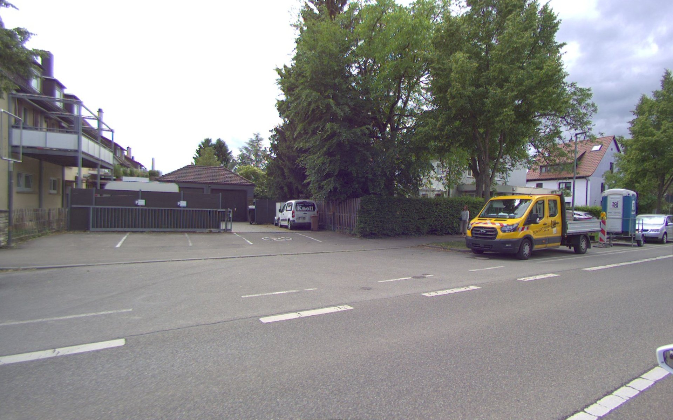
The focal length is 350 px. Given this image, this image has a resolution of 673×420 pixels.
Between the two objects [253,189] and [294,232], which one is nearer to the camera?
[294,232]

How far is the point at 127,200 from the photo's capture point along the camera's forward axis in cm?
1620

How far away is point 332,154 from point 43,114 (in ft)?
53.2

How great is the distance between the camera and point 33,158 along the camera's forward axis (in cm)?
1817

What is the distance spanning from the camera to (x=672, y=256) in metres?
12.1

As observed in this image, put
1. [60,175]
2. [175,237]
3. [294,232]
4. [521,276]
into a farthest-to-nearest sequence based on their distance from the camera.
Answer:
[60,175]
[294,232]
[175,237]
[521,276]

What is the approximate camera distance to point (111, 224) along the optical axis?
15976mm

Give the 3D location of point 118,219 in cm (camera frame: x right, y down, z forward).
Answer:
(-1025, 33, 1601)

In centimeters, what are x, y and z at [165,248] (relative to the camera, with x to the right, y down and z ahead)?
(-580, 114, 1151)

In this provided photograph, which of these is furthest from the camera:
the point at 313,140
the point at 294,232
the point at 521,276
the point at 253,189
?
the point at 253,189

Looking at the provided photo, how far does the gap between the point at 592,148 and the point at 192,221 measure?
57417mm

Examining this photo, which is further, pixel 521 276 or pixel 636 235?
pixel 636 235

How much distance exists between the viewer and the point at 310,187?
2364 centimetres

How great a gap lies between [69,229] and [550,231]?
1990 cm

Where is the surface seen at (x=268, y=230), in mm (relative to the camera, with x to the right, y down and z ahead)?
(-3741, 929, 18244)

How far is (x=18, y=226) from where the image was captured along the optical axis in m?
11.6

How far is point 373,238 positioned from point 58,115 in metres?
20.1

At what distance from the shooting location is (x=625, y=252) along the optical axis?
13.2 m

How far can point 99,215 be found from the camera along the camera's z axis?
15706 millimetres

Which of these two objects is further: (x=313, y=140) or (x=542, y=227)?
(x=313, y=140)

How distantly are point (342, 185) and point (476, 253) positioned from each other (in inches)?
324

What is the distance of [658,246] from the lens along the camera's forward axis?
15930 millimetres

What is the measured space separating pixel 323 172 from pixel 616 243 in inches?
599
